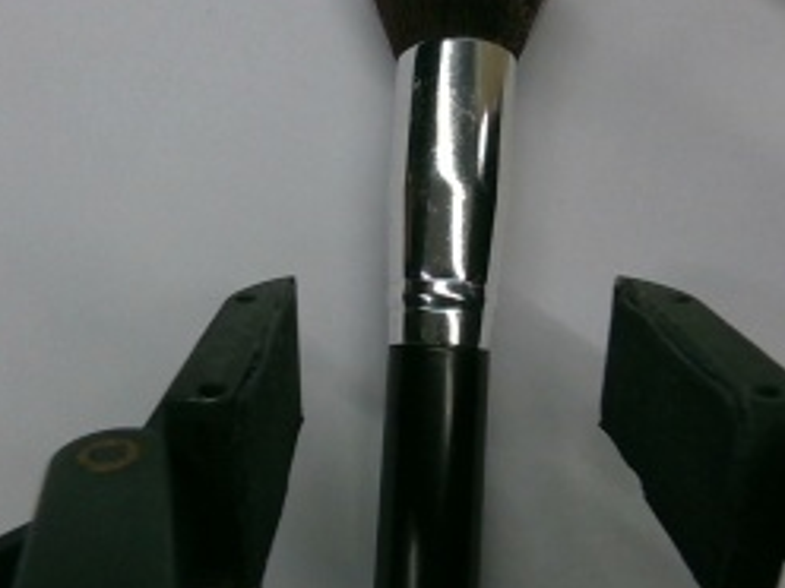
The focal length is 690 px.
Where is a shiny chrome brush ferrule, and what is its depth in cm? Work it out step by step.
Location: (454, 74)
Opposite edges: (444, 346), (457, 40)
Span in pixels = √((457 - 444)² + (346 - 40)²) = 306 px
Physical span ≈ 5.0 cm
Distance = focal length × physical span / span in pixels = 690 × 5.0 / 306 = 11.3 cm
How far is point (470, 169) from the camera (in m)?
0.11
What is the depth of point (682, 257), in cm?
12.6
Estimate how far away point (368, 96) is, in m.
0.13
